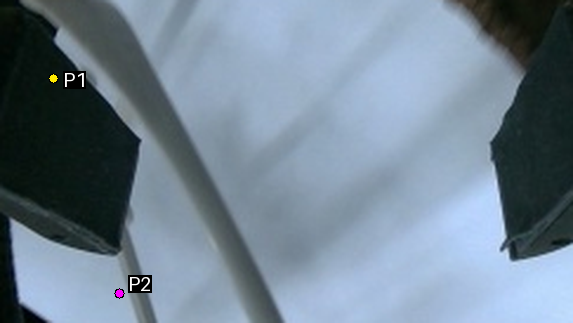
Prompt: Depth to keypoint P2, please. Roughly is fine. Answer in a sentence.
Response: From the viewpoint of this photo, keypoint P2 is 467 mm away.

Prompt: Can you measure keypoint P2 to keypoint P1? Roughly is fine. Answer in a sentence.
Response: In the real scene, keypoint P2 and keypoint P1 are separated by 413 mm, point to point.

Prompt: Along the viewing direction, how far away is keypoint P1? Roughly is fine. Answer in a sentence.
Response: Seen from the camera, keypoint P1 lies at a depth of 91 mm.

